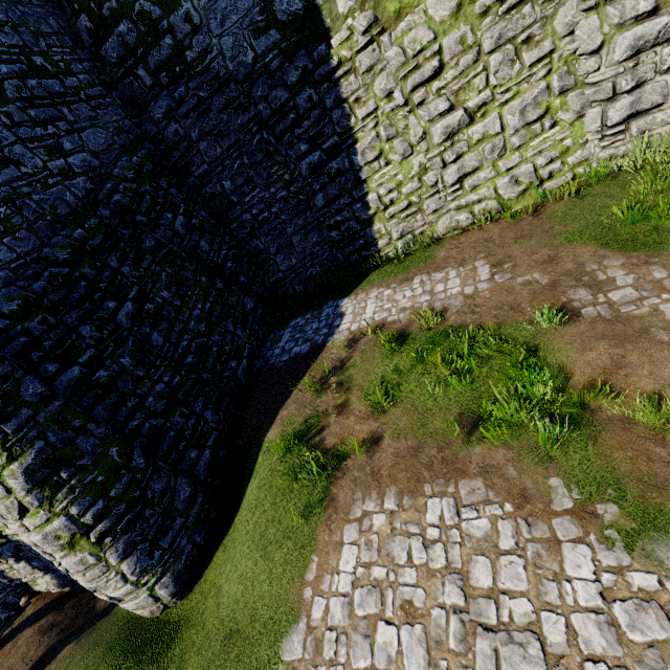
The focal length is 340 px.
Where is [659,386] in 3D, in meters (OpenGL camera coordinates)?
(4.15, -0.66, -4.29)

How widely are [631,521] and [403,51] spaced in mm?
9778

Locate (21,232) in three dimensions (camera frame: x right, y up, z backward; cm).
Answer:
(-617, 201, -659)

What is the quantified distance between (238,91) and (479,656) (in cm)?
1218

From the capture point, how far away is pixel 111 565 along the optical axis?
548 centimetres

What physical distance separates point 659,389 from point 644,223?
377 cm

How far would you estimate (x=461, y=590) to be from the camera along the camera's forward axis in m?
3.84

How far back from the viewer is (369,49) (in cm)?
803

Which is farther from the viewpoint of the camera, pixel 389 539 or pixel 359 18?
pixel 359 18

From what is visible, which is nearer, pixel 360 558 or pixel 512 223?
pixel 360 558

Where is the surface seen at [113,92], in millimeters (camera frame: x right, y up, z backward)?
(-6274, 6867, -9492)

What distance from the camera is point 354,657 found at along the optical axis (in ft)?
12.8

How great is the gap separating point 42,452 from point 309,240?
8215mm

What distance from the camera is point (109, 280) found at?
24.1ft

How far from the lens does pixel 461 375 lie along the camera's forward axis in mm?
5992

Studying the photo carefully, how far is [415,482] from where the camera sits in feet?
16.6

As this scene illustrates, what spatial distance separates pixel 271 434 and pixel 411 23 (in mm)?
9774

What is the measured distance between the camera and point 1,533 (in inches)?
283

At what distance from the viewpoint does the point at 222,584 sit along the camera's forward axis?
19.1 feet

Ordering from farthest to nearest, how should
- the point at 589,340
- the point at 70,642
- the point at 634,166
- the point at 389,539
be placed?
the point at 634,166, the point at 70,642, the point at 589,340, the point at 389,539

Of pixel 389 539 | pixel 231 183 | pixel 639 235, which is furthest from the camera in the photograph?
pixel 231 183

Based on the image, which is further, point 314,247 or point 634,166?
point 314,247

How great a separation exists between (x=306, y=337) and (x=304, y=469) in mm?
4098
